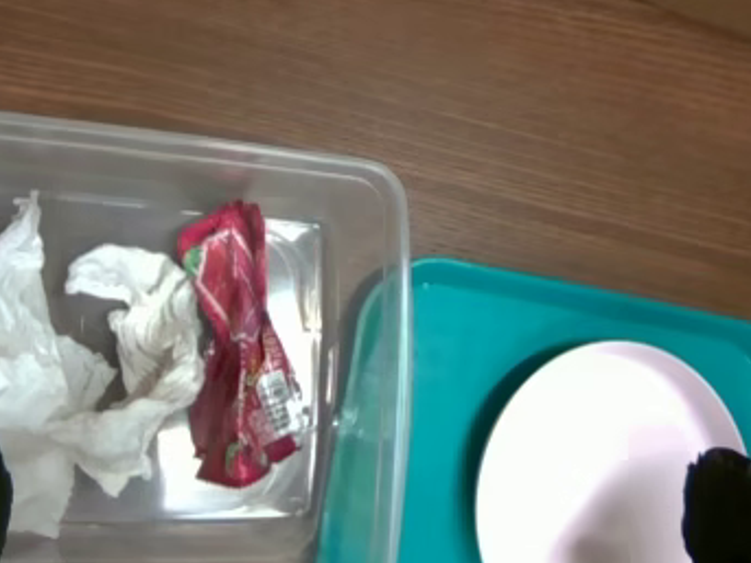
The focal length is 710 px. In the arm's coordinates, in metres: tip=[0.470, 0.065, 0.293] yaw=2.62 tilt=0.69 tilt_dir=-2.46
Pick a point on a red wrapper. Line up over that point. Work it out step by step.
Red wrapper: at (244, 417)
Going straight down, the gripper lands at: (196, 385)
Error right in the image ≈ 0.023 m
Error up in the image ≈ -0.014 m
Image right, in the arm's axes = (cos(yaw), sin(yaw)) = (cos(2.62), sin(2.62)) = (-0.867, 0.498)
Image up, in the arm's axes = (-sin(yaw), cos(yaw)) = (-0.498, -0.867)
Move = error right × image right + error up × image up = 0.023 × (-0.867, 0.498) + (-0.014) × (-0.498, -0.867) = (-0.013, 0.024) m
Goal = tip + move = (0.470, 0.065) + (-0.013, 0.024) = (0.457, 0.089) m
Distance to move = √((-0.013)² + 0.024²) = 0.027 m
Lined up already (within 0.02 m)? 0.027 ≥ 0.02, so no
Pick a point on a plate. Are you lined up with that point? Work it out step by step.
Plate: at (607, 421)
Going straight down, the gripper lands at: (196, 385)
Error right in the image ≈ 0.248 m
Error up in the image ≈ -0.022 m
Image right, in the arm's axes = (cos(yaw), sin(yaw)) = (cos(2.62), sin(2.62)) = (-0.867, 0.498)
Image up, in the arm's axes = (-sin(yaw), cos(yaw)) = (-0.498, -0.867)
Move = error right × image right + error up × image up = 0.248 × (-0.867, 0.498) + (-0.022) × (-0.498, -0.867) = (-0.204, 0.143) m
Goal = tip + move = (0.470, 0.065) + (-0.204, 0.143) = (0.266, 0.208) m
Distance to move = √((-0.204)² + 0.143²) = 0.249 m
Lined up (within 0.02 m)? 0.249 ≥ 0.02, so no
